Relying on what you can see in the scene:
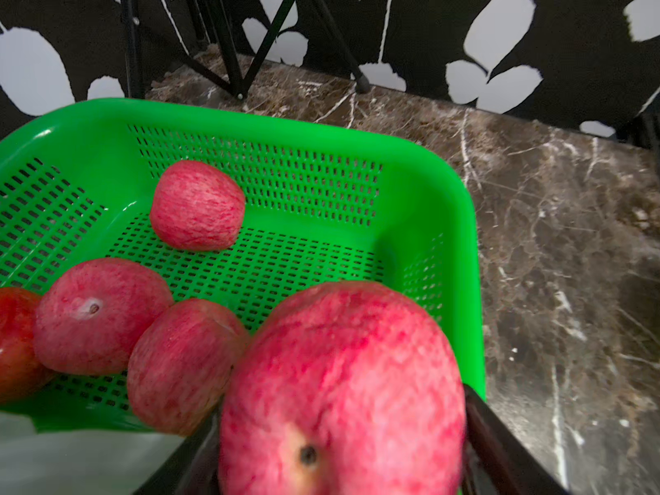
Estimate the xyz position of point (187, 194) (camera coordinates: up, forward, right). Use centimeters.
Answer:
(4.0, 22.8, -11.4)

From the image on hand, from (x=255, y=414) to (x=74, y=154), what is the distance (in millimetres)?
318

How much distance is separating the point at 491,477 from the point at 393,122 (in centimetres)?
39.4

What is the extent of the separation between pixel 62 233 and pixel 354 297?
31.8 centimetres

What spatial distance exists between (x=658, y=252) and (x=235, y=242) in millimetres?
437

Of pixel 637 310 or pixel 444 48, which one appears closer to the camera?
pixel 637 310

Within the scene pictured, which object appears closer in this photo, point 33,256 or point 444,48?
point 33,256

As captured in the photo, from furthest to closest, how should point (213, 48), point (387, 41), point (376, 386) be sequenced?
point (213, 48)
point (387, 41)
point (376, 386)

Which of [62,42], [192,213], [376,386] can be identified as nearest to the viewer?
[376,386]

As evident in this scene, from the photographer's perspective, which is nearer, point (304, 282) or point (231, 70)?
point (304, 282)

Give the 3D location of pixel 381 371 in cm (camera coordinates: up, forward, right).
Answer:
(-2.7, 6.5, 1.2)

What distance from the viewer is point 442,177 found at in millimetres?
199

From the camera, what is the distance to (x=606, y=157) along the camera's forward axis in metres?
0.338

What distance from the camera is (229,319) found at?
0.672 feet

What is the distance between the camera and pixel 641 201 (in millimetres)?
302

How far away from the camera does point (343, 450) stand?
0.200ft

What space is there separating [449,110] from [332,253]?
286mm

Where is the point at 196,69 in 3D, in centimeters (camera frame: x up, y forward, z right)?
(20.1, 33.6, -15.9)

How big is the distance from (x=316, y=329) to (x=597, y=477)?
10.18 inches

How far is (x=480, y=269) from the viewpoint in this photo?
10.61 inches

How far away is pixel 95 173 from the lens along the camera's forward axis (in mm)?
283

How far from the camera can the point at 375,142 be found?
21.9cm

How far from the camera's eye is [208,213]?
0.768ft
